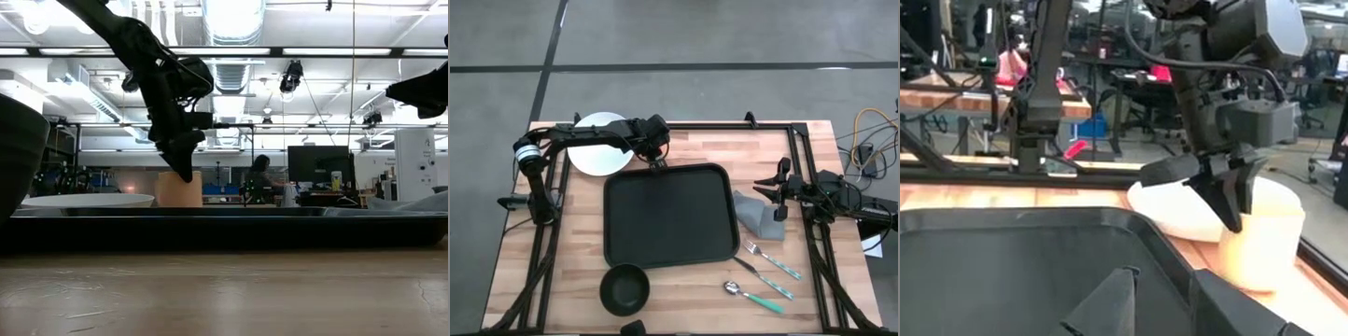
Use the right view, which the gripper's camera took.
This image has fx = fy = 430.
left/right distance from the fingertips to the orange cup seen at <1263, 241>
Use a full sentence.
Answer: The off-center distance of the orange cup seen at <1263, 241> from the gripper centerline is 13 cm to the right.
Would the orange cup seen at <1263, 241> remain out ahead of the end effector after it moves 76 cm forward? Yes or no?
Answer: No.
